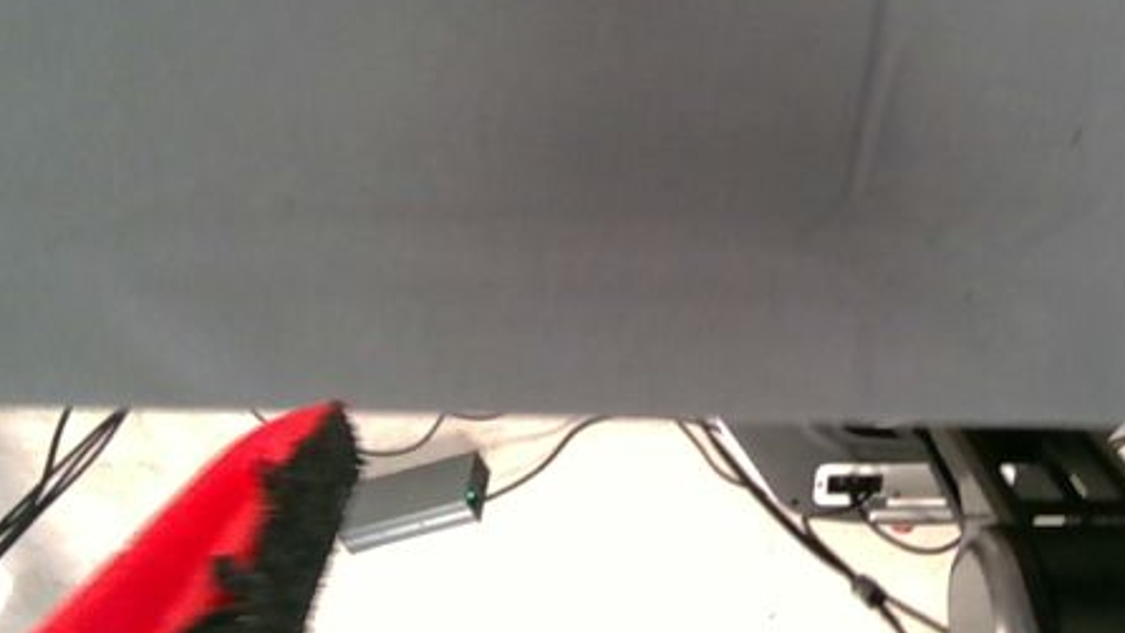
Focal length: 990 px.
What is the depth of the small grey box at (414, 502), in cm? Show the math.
Actual span ≈ 10.4 cm
Opposite edges: (405, 469), (422, 532)
Span in the image = √((422 − 405)² + (532 − 469)²) = 65 px
Distance = focal length × actual span / span in the image = 990 × 10.4 / 65 = 158.4 cm
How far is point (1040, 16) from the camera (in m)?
0.20
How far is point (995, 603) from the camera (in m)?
0.54
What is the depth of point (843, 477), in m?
1.06
